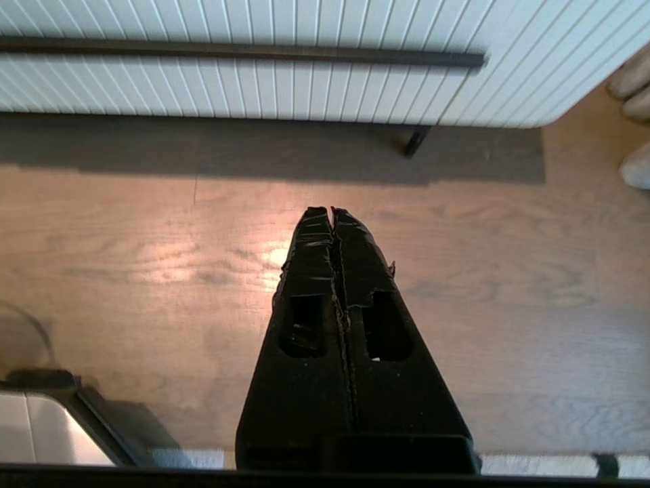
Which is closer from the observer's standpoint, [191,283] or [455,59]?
[455,59]

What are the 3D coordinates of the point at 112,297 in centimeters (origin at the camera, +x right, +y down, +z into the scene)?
(-32.7, 8.2, 64.5)

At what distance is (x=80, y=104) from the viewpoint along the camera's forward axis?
22.11 inches

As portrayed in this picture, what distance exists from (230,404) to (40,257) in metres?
0.376

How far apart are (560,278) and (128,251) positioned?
670mm

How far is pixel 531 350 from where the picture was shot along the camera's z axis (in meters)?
0.674

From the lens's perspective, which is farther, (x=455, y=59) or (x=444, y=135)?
(x=444, y=135)

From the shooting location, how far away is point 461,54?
1.480 ft

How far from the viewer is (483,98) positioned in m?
0.549

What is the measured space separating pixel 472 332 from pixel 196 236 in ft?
1.465

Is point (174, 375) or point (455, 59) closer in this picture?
point (455, 59)

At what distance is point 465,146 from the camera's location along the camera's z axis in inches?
28.96

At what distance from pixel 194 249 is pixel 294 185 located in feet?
0.622

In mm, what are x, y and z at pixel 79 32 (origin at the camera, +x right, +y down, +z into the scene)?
(-248, -213, 419)

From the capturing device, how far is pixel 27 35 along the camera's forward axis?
1.381 ft

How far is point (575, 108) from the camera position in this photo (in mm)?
762

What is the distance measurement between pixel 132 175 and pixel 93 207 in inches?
3.13

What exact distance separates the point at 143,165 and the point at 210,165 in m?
0.111

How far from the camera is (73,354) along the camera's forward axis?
0.622m

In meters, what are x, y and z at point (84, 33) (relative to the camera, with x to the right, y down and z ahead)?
(-0.244, -0.213, 0.422)

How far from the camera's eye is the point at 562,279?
699 millimetres
